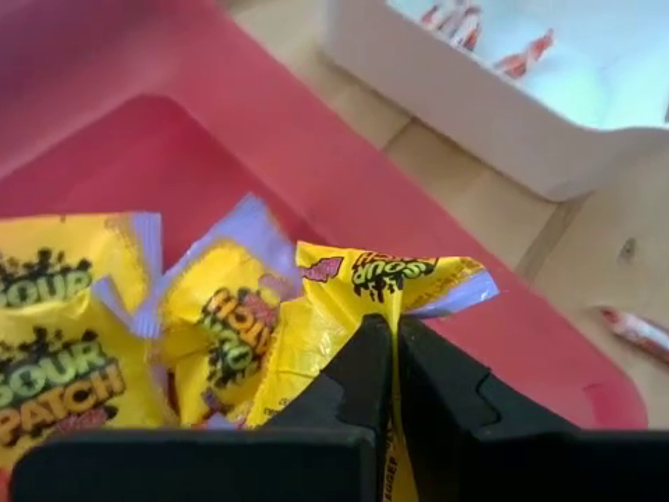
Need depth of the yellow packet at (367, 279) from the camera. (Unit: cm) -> Around 11.2 cm
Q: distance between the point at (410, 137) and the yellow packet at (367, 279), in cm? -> Around 15.5 cm
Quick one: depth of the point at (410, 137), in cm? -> Around 24.7 cm
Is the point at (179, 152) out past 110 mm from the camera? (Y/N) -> Y
